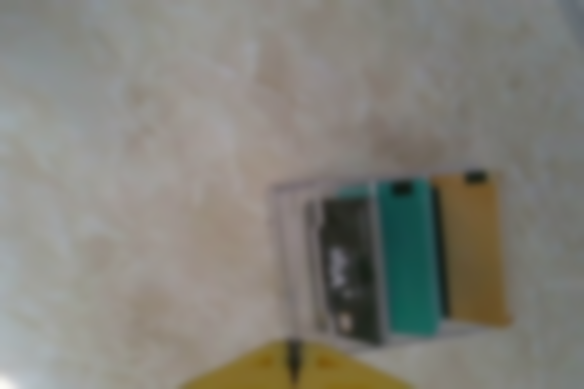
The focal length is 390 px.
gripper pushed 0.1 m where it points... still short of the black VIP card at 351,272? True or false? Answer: true
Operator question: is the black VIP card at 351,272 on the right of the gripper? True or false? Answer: true
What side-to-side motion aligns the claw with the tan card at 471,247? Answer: 0.107 m right
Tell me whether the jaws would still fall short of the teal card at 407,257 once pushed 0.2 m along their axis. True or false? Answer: false
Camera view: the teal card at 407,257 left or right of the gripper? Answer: right
